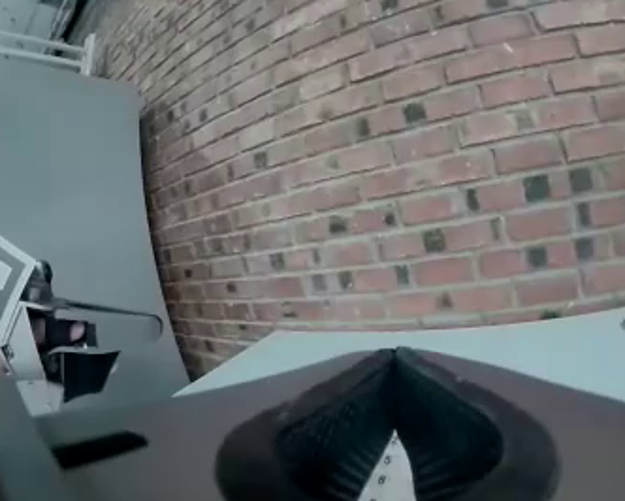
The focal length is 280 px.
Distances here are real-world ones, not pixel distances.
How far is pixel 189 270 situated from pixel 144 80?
2.252 feet

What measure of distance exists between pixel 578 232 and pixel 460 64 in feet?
1.16

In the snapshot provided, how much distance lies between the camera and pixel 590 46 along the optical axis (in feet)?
0.80

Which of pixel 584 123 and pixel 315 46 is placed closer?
pixel 584 123

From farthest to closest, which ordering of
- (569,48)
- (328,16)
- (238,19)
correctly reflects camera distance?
(238,19)
(328,16)
(569,48)

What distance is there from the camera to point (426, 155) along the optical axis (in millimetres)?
444

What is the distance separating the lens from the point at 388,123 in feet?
1.54

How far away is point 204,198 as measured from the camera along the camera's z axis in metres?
0.78

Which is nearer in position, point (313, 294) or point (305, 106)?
point (305, 106)

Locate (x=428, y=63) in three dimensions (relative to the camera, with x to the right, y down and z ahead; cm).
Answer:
(18.8, -33.0, 40.5)

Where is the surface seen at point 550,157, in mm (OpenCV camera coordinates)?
(369, -143, 329)

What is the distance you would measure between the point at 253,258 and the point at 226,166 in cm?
23.6

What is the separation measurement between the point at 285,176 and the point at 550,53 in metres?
0.56

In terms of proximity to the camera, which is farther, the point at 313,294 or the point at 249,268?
the point at 249,268

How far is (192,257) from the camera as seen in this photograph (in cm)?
85.2

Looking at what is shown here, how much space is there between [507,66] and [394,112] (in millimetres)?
215

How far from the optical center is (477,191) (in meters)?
0.41

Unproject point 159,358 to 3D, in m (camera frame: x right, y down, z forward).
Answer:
(-0.466, 0.323, 0.843)

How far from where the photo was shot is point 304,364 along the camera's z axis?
1.705 feet

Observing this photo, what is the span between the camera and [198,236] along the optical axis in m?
0.82

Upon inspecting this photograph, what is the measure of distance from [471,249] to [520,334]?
165 mm

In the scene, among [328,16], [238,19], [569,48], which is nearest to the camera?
[569,48]

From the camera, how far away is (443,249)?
1.512ft
